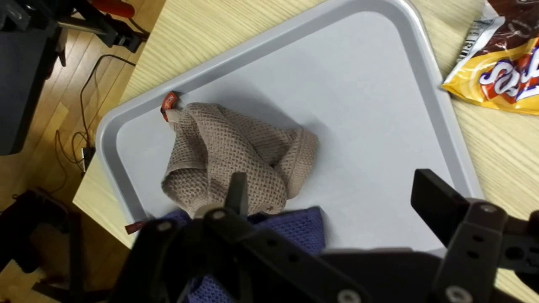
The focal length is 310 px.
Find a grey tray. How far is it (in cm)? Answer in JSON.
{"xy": [358, 105], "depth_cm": 32.6}
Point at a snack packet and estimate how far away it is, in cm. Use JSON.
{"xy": [499, 71], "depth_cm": 26.9}
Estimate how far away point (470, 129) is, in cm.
30.7
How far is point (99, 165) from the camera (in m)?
0.435
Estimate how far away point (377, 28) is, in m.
0.307
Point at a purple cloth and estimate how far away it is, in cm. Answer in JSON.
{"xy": [303, 229], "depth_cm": 35.3}
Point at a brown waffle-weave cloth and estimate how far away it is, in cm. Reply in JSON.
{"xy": [236, 147], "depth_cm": 29.1}
